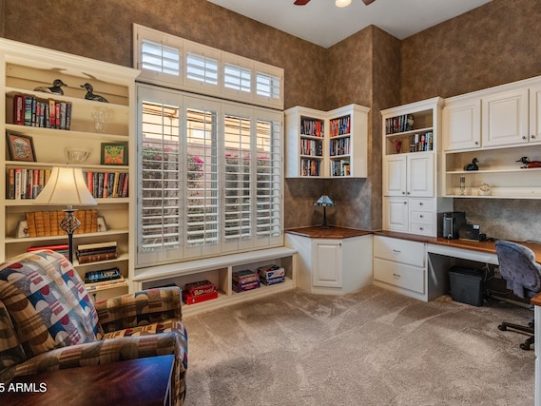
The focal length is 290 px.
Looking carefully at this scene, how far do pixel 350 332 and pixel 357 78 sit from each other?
10.7 feet

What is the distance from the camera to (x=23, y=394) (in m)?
0.96

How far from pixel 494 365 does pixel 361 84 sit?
3401 mm

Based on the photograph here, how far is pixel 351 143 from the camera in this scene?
3.76 m

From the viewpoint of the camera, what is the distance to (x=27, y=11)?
8.41ft

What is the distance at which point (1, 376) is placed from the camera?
1183mm

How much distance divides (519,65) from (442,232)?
200 centimetres

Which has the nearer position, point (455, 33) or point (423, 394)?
point (423, 394)

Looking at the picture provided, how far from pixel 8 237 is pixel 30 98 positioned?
109 cm

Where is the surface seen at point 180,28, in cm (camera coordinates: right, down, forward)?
(-99, -193, 324)

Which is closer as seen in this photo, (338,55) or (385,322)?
(385,322)

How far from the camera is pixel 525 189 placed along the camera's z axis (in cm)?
298

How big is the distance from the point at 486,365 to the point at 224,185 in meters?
2.90

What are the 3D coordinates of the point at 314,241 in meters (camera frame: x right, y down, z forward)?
(0.55, 0.48, 3.61)

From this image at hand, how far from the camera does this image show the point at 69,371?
1.08 metres

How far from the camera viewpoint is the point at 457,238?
3.28 meters

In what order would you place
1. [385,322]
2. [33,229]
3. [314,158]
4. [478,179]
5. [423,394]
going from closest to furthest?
[423,394] → [33,229] → [385,322] → [478,179] → [314,158]

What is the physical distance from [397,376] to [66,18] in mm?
4027

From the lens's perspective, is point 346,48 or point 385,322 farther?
point 346,48

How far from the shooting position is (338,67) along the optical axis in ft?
14.0

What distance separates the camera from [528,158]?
295 cm

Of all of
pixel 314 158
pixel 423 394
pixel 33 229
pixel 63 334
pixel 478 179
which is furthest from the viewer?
pixel 314 158

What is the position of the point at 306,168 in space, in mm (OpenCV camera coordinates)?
(505, -472, 3986)
